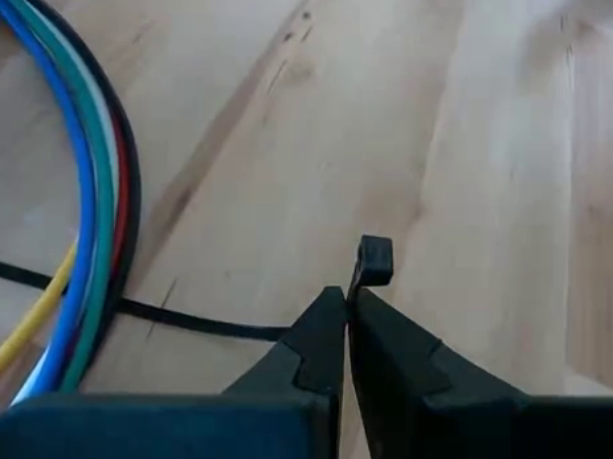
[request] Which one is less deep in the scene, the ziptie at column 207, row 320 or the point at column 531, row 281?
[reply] ziptie at column 207, row 320
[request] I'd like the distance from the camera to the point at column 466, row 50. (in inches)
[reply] 10.3
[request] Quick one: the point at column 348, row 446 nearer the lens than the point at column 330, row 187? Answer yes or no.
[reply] Yes
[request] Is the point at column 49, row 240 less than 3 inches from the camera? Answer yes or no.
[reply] No
